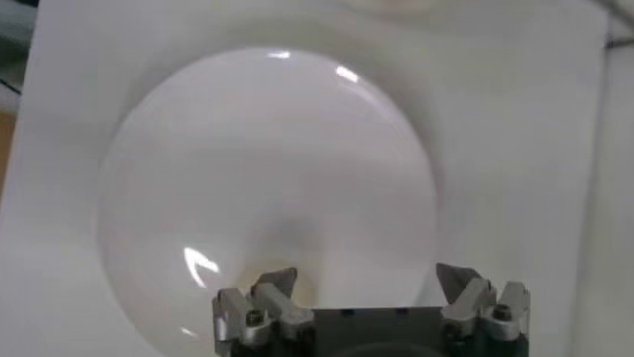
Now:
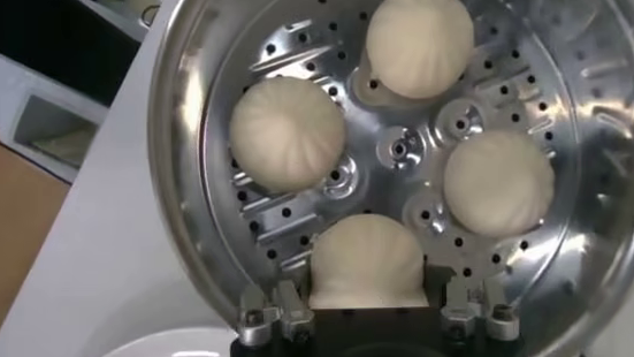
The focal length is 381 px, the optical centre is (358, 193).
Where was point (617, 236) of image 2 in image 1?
out of view
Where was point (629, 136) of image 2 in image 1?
out of view
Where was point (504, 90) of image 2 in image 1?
out of view
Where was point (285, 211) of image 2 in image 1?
out of view
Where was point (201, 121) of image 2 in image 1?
out of view
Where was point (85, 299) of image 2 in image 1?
[105, 65]
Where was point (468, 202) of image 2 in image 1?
out of view
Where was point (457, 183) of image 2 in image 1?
out of view
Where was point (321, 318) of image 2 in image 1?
on the gripper
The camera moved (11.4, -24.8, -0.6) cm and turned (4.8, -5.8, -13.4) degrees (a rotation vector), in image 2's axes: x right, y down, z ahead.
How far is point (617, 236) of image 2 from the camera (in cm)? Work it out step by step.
In image 1: out of view, so can't triangulate
Depth by eye ≈ 22.3 cm
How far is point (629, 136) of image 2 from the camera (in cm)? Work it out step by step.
In image 1: out of view, so can't triangulate
Depth by eye ≈ 23.5 cm
